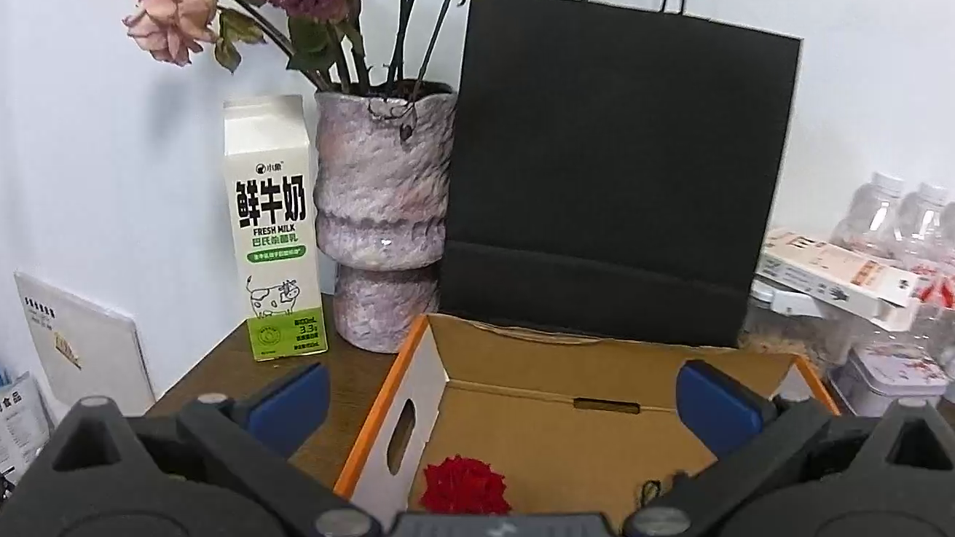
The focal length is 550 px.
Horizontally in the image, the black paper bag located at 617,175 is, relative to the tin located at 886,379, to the left.
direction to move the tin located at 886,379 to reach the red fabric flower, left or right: left
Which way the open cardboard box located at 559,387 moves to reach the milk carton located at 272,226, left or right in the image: left.
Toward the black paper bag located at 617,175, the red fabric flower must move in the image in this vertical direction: up.
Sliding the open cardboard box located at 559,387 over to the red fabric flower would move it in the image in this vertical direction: down.
